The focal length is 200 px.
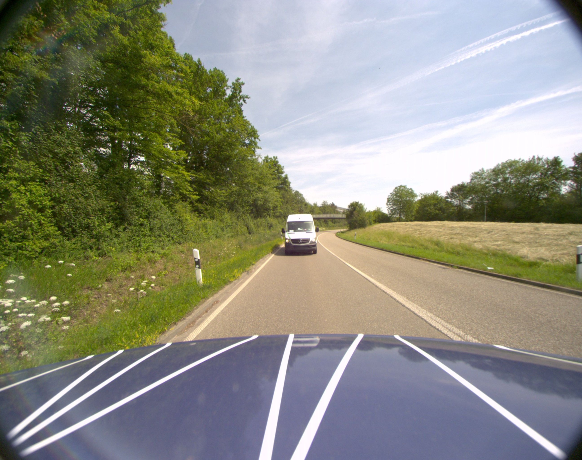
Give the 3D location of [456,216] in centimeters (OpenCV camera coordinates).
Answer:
(4061, -384, 5050)

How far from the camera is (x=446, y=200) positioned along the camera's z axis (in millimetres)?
51129

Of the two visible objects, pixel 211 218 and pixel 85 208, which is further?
pixel 211 218

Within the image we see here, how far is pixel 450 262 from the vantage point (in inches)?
331

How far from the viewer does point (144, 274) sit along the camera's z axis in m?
6.00

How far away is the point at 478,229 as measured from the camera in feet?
51.3

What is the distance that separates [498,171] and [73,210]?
56.6m

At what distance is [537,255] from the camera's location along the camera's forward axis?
8798mm

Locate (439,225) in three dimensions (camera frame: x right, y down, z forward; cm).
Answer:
(1531, -68, 2132)

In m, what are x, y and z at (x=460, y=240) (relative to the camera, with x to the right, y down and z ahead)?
(11.55, 0.56, 14.06)

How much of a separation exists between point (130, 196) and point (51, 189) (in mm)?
2449

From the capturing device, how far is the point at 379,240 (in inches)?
835

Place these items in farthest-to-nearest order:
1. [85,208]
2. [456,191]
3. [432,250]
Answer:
[456,191] → [432,250] → [85,208]

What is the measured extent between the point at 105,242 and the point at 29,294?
3.26 m

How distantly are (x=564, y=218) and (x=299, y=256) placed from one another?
136 feet

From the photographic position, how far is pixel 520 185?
33.2 metres

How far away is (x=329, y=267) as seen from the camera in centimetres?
852

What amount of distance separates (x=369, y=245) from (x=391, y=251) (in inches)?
171

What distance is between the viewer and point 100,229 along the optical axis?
6177 millimetres

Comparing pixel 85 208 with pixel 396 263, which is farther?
pixel 396 263

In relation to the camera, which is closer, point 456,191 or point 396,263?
point 396,263

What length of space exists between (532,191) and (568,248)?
34.5 meters

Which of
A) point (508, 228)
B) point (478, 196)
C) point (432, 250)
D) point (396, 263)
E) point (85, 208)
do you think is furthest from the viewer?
point (478, 196)
